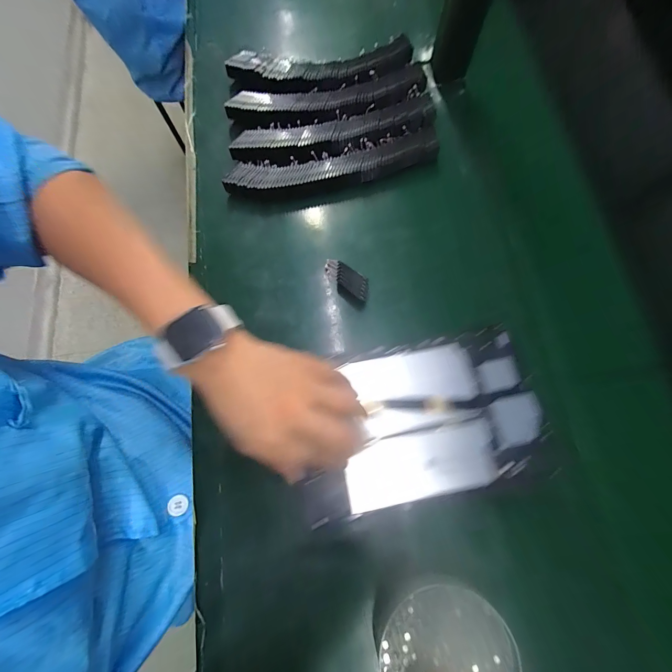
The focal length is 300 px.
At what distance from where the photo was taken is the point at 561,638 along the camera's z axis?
14.25 inches

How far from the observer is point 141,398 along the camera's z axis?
0.353 meters

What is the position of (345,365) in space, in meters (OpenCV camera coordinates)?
(0.010, 0.030, 0.307)

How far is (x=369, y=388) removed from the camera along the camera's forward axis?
30.2 cm

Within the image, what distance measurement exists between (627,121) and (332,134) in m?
0.717

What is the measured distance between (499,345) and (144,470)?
38.7 centimetres

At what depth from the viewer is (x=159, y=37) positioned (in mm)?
724

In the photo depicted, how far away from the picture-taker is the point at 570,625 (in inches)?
14.69

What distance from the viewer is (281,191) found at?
1.197 ft

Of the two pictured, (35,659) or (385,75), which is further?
(385,75)

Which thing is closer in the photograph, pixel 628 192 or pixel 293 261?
pixel 293 261

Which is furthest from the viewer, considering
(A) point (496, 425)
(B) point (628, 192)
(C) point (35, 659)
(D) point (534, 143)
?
(B) point (628, 192)

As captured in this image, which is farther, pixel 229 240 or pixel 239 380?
pixel 229 240

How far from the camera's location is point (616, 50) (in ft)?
1.925

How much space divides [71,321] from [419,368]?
1.345m

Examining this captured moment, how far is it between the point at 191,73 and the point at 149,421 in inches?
19.01

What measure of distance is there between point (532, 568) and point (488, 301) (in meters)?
0.396

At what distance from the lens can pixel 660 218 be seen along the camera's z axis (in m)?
0.722

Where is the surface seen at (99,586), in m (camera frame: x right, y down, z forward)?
(-0.203, 0.215, 0.257)

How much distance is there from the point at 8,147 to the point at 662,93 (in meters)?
1.022

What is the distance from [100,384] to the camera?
33.1 cm

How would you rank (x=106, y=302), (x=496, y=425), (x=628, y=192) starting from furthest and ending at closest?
(x=106, y=302), (x=628, y=192), (x=496, y=425)

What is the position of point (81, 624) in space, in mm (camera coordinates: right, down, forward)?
(-163, 185, 192)
